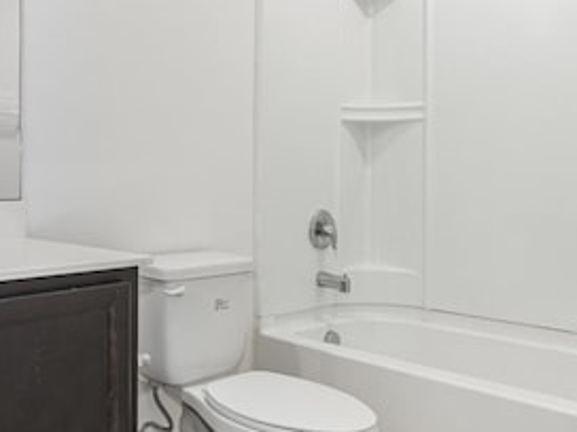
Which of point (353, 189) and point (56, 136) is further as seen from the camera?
point (353, 189)

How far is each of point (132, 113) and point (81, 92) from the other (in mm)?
203

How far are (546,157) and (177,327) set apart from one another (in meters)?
1.59

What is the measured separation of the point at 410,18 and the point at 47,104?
1.79m

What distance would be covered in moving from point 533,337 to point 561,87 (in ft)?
3.11

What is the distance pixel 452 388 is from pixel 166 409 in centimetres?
89

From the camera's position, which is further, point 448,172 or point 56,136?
point 448,172

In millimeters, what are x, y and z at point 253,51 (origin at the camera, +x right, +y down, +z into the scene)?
(-152, -636, 2407)

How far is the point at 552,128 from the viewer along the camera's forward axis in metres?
2.57

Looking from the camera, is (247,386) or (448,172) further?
(448,172)

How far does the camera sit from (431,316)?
284 centimetres

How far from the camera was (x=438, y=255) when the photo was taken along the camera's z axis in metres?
2.83

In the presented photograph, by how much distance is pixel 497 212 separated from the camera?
8.82 ft

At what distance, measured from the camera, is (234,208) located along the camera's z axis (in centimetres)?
233

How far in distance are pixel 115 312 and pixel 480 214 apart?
186cm

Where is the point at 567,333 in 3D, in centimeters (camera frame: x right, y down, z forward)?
(99, 44, 255)

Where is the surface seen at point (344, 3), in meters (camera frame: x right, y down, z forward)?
(0.22, -0.94, 2.85)

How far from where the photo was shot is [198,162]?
2184 mm

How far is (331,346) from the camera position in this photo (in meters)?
2.32

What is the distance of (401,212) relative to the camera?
2.92 meters

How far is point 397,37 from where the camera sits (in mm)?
2922

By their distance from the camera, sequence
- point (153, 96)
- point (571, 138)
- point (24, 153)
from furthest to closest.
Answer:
point (571, 138) → point (153, 96) → point (24, 153)

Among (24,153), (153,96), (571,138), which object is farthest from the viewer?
(571,138)
